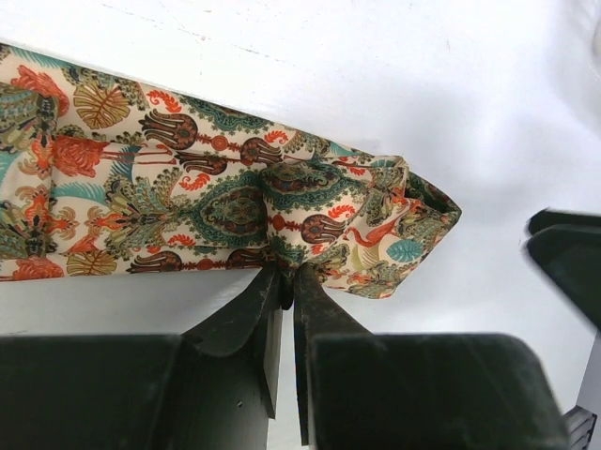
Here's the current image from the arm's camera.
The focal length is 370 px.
shallower of pixel column 553, row 318 and pixel column 360, row 69: Pixel column 360, row 69.
camera range to pixel column 441, row 82: 0.197m.
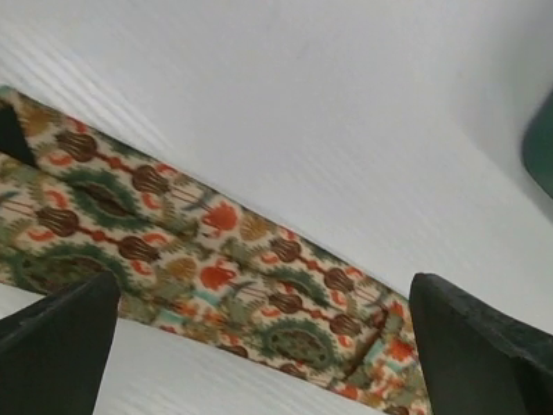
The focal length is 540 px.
shallower of pixel column 189, row 160 and pixel column 406, row 249: Pixel column 189, row 160.
camera range to pixel column 277, row 151: 0.273m.
